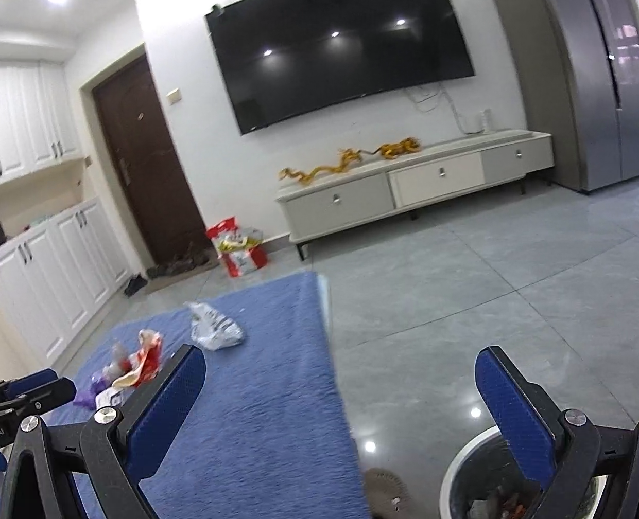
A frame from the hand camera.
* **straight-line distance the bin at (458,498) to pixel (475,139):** 1.924 metres
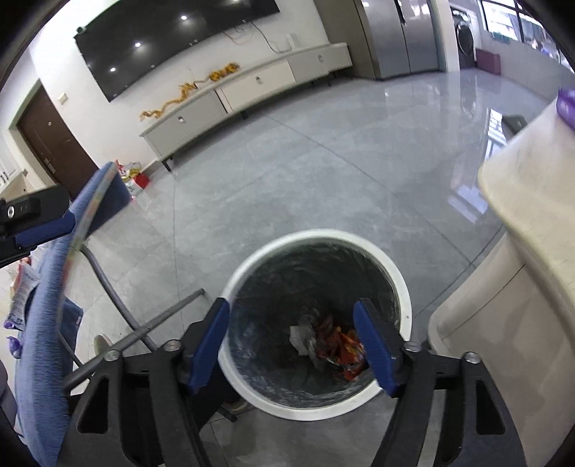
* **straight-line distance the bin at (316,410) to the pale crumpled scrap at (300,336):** 0.223 metres
